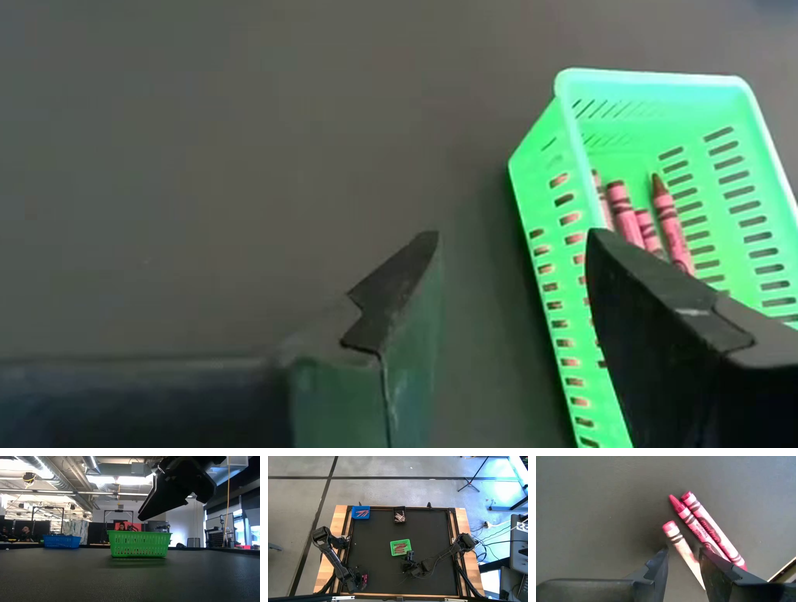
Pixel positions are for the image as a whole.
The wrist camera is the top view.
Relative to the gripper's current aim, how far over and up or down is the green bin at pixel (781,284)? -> Right 12.0cm, down 6.1cm.
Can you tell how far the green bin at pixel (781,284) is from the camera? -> 21.1cm.
